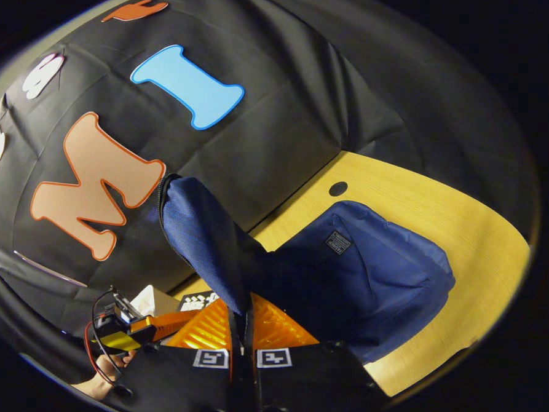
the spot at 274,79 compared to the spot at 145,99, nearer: spot at 145,99
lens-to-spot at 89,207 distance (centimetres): 28
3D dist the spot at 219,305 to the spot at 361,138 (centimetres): 56
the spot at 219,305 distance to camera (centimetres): 11
